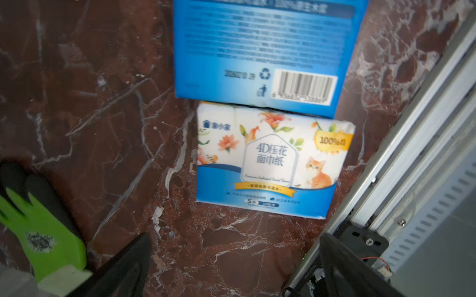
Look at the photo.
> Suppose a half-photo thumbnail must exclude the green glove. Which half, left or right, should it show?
Right.
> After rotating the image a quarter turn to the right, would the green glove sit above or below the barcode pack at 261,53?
Above.
